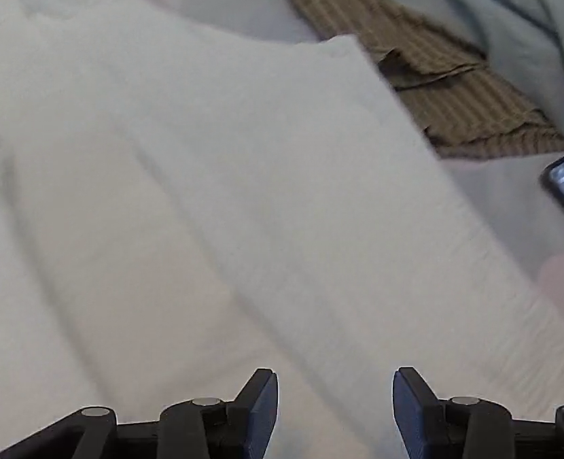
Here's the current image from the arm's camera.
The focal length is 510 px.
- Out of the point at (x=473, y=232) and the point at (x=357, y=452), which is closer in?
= point at (x=357, y=452)
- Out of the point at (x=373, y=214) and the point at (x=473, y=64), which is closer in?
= point at (x=373, y=214)
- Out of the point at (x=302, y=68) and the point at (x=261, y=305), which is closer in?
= point at (x=261, y=305)
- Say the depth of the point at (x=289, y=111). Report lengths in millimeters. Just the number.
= 326
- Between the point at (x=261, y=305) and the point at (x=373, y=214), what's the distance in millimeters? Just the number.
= 89
